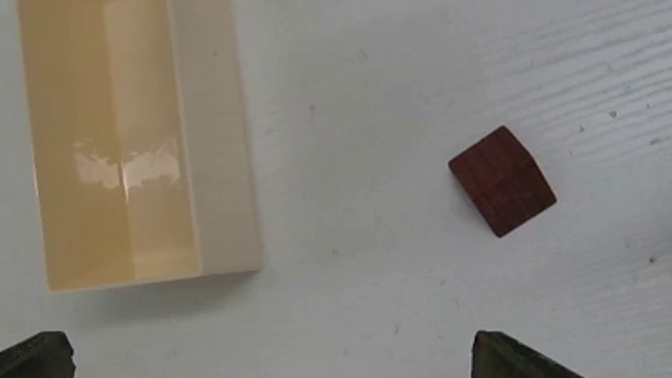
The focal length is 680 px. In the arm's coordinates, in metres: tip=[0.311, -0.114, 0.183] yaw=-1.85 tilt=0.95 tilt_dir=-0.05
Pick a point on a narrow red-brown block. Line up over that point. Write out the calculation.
Narrow red-brown block: at (501, 175)
Going straight down, the gripper lands at: (394, 314)
Offset right in the image ≈ 0.049 m
Offset up in the image ≈ 0.059 m
Image right, in the arm's axes = (cos(yaw), sin(yaw)) = (cos(-1.85), sin(-1.85)) = (-0.276, -0.961)
Image up, in the arm's axes = (-sin(yaw), cos(yaw)) = (0.961, -0.276)
Move = offset right * image right + offset up * image up = 0.049 * (-0.276, -0.961) + 0.059 * (0.961, -0.276) = (0.043, -0.063) m
Target = tip + move = (0.311, -0.114) + (0.043, -0.063) = (0.354, -0.177) m
Distance to move = sqrt(0.043^2 + (-0.063)^2) = 0.076 m
Lined up before the move (within 0.02 m)? 0.076 >= 0.02, so no
